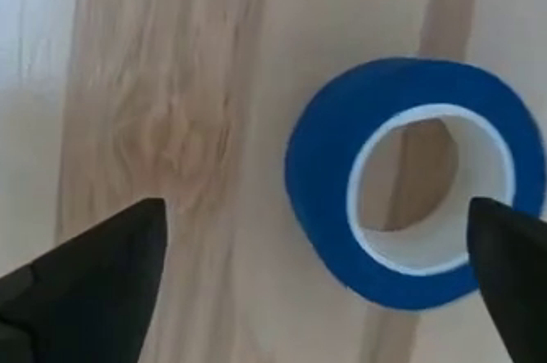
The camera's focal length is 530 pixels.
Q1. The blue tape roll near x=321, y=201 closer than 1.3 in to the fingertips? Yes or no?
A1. Yes

